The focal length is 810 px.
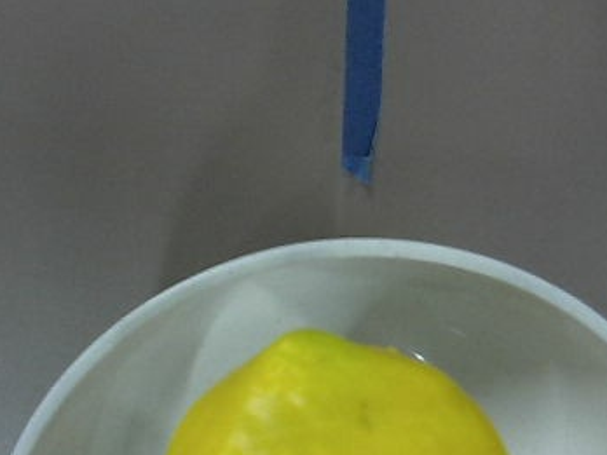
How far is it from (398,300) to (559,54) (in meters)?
0.077

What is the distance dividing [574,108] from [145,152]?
0.379ft

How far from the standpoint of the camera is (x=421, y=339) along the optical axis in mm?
223

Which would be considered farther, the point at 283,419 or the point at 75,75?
the point at 75,75

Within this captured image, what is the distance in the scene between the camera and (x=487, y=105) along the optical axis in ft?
0.720

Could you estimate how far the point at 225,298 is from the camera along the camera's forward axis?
202 millimetres

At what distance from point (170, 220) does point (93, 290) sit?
3.0 cm

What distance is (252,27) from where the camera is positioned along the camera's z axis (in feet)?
0.706

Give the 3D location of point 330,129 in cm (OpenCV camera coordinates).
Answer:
(0.7, -2.6, 21.9)

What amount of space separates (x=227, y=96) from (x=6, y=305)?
0.086m

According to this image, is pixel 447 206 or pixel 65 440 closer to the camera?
pixel 65 440

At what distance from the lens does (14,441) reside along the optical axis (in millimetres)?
233

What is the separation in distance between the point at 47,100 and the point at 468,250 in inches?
4.78

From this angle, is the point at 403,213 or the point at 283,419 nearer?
the point at 283,419

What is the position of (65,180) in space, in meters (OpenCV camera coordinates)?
(-0.065, -0.013, 0.222)

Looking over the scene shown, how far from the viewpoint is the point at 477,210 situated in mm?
224

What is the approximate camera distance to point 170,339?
0.200 m

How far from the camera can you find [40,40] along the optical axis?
21.6 centimetres

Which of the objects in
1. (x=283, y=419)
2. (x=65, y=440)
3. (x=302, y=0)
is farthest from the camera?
(x=302, y=0)

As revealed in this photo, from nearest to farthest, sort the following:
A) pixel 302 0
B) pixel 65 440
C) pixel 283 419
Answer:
pixel 283 419 → pixel 65 440 → pixel 302 0

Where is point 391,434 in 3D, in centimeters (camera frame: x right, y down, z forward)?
(1.5, 3.6, 13.9)

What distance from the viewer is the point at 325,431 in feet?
0.451

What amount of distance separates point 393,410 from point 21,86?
137 mm
